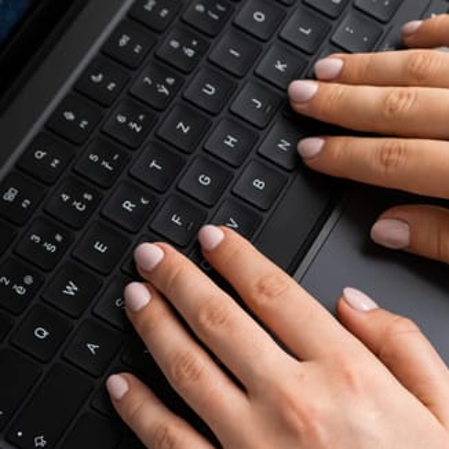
The segment joining the spacebar @ (295, 219) and the keyboard key @ (50, 411) has a length of 115 mm.
The spacebar @ (295, 219) is at a depth of 498 mm.
Along the camera's viewing axis, pixel (214, 30) is 509 mm out.
The distance between the lens and the keyboard key @ (50, 411) is 470 mm.
Pixel (214, 30) and pixel (364, 405) sit about 159 mm from each other.
Pixel (152, 109) lies at a distance from pixel (75, 343) of about 94 mm.
Measured from the camera, pixel (75, 343) is 475 mm away.
